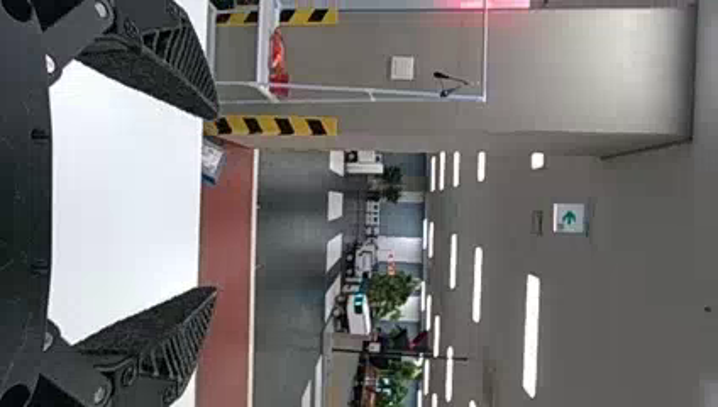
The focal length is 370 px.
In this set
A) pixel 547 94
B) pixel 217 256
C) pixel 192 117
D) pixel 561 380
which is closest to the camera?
pixel 192 117

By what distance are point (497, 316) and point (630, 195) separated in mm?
3321

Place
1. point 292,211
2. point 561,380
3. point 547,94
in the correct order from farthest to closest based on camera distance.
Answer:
point 292,211, point 561,380, point 547,94

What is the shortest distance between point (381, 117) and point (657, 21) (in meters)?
1.546

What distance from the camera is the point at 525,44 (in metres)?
1.994

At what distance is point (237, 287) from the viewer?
9.490ft

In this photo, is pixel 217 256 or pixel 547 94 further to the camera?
pixel 217 256

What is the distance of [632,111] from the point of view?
1.931 m

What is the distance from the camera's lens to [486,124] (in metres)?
2.007

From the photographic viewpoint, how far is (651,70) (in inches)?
75.86

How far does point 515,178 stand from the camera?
15.397 ft

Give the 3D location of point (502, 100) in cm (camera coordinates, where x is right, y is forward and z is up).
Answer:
(78.2, 199.9, 55.2)

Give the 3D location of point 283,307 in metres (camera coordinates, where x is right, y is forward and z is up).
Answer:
(-0.865, 4.201, -1.213)

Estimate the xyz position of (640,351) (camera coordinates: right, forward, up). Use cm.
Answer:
(174.9, 225.3, -93.1)

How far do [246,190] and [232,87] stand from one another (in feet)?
3.450

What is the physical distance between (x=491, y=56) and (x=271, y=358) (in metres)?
3.480

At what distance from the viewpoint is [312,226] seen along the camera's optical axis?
5.526m

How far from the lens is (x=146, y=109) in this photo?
469 mm

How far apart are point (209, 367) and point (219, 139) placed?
1.558m

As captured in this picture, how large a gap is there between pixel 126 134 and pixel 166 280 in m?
0.212

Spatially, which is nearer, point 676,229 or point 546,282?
point 676,229

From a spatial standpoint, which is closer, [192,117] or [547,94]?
[192,117]

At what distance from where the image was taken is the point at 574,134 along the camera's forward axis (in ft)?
6.604
